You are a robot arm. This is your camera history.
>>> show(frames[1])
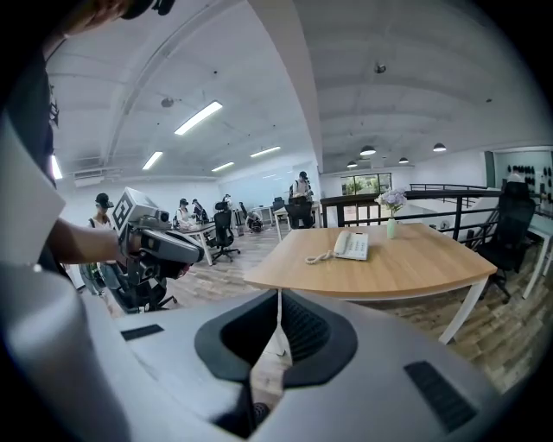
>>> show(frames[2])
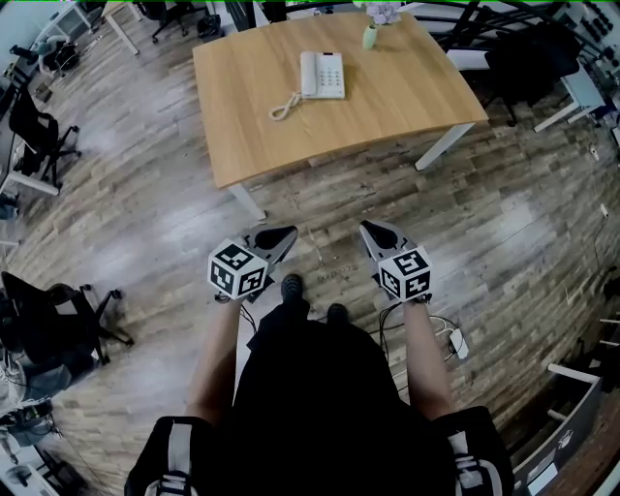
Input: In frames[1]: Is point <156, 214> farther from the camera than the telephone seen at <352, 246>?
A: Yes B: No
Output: B
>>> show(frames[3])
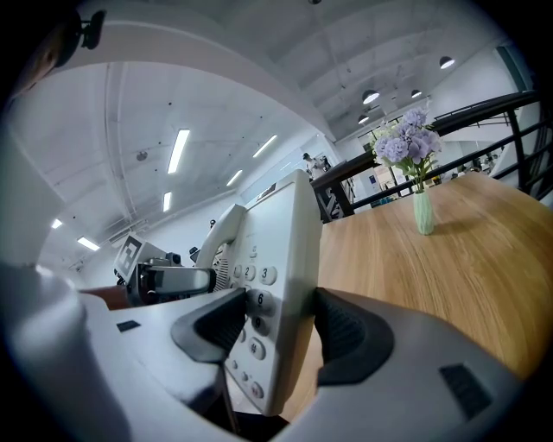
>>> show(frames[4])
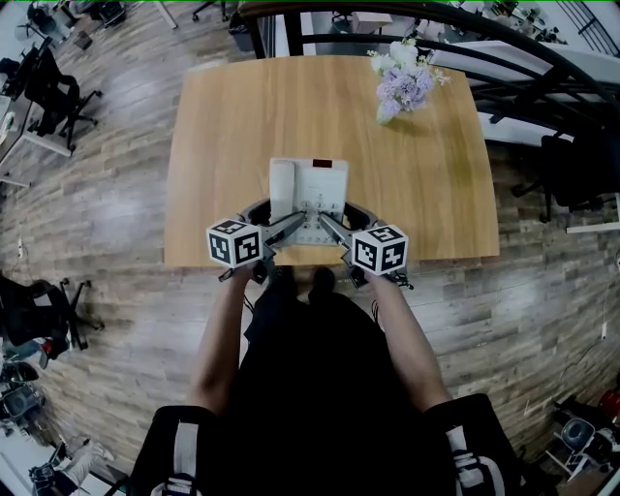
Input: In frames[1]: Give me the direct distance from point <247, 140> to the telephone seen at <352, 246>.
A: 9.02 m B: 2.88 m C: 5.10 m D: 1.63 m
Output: C
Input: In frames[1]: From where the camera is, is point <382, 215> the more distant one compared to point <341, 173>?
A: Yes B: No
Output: B
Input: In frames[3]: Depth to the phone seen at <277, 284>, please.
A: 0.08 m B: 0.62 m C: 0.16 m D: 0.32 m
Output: A
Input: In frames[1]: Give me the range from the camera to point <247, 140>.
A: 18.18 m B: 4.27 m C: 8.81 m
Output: B
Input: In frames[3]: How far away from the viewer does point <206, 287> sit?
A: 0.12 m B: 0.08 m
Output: A
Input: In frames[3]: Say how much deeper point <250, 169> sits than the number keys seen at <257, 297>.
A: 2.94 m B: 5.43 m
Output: B
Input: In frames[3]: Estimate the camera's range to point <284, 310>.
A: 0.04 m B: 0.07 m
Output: B
